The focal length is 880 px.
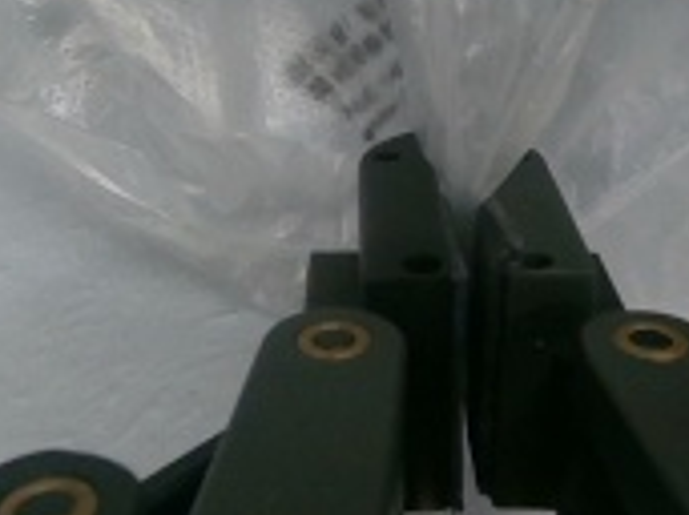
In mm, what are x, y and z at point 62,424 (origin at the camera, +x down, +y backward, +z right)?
(19, -103, -33)

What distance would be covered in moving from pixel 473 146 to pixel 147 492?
6.0 centimetres

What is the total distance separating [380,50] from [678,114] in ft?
0.172

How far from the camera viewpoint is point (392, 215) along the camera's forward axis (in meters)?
0.094

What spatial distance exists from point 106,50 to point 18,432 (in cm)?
4.8

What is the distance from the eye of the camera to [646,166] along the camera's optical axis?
0.136m

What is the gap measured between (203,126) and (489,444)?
5.5cm

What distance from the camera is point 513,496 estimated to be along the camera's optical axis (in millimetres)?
88

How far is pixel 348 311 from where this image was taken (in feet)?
0.270

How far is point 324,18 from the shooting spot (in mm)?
122

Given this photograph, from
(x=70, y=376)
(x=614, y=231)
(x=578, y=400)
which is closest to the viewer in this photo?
(x=578, y=400)

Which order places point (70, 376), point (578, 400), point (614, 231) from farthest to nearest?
point (614, 231) → point (70, 376) → point (578, 400)

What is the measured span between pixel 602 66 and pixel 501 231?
0.187 feet

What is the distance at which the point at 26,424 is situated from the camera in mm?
102

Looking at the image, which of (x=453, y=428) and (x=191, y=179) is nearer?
(x=453, y=428)

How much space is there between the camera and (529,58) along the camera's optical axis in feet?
0.374

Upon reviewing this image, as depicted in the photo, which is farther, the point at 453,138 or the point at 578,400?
the point at 453,138

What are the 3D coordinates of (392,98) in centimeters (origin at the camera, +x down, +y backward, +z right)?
(-2.2, -12.1, 0.7)

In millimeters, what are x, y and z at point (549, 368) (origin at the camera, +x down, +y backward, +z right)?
(11, -85, 20)

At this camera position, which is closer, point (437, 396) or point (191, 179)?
point (437, 396)

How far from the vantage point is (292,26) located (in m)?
0.122

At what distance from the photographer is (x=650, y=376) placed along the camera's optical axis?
72mm
